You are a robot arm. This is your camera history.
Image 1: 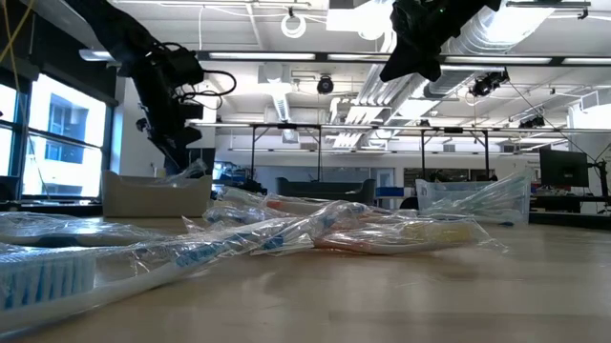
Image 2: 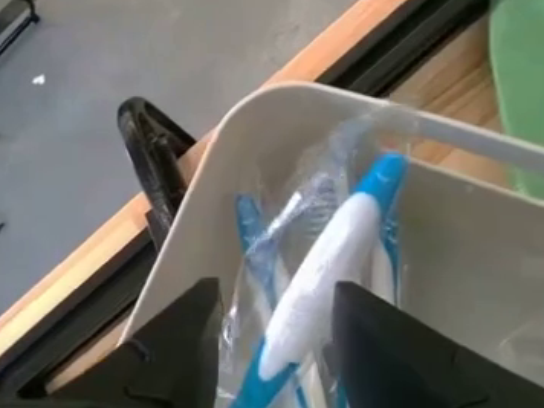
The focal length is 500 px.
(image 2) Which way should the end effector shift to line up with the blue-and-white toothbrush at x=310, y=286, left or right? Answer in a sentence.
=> Relative to my fingers, the blue-and-white toothbrush at x=310, y=286 is on my right.
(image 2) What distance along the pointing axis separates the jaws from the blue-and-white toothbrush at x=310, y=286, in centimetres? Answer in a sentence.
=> Moving straight along its axis, the tool tip reaches the level of the blue-and-white toothbrush at x=310, y=286 after 2.1 cm.
